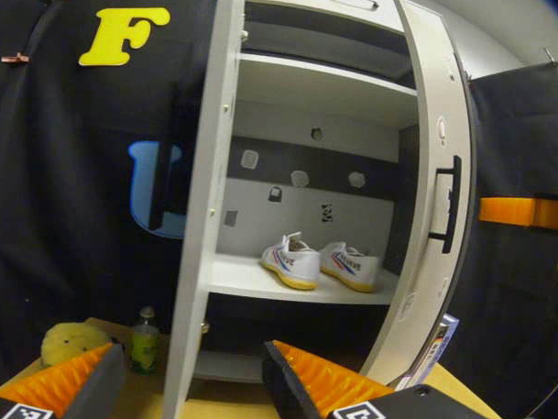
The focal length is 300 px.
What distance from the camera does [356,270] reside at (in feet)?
1.787

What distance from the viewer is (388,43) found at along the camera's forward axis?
23.51 inches

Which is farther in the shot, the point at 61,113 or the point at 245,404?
the point at 61,113

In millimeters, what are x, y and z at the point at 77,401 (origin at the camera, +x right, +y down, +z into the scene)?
(-65, 82, 66)

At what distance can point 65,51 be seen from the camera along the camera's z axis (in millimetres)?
670

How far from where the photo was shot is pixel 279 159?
2.462 ft

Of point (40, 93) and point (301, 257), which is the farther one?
point (40, 93)

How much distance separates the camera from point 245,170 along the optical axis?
0.738m

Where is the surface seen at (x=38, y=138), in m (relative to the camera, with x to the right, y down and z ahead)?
(-0.707, -0.255, 0.642)

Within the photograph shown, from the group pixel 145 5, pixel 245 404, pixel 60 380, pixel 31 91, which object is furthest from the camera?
pixel 145 5

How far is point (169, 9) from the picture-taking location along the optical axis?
0.757 meters

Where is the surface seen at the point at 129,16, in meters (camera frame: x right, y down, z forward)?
(-0.459, -0.792, 0.727)

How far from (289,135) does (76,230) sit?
67.8 centimetres

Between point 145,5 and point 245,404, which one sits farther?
point 145,5

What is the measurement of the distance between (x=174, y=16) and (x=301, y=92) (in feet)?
1.959

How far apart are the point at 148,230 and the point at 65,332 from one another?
0.399 meters

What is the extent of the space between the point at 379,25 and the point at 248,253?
73.1 centimetres

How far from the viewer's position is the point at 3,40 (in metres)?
0.472

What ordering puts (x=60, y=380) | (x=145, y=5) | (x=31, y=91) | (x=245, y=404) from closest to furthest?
(x=60, y=380) → (x=245, y=404) → (x=31, y=91) → (x=145, y=5)

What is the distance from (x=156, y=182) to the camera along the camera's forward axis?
2.482 feet

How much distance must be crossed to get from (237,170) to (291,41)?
16.81 inches

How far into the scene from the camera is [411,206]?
2.321 feet

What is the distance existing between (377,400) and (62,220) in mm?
892
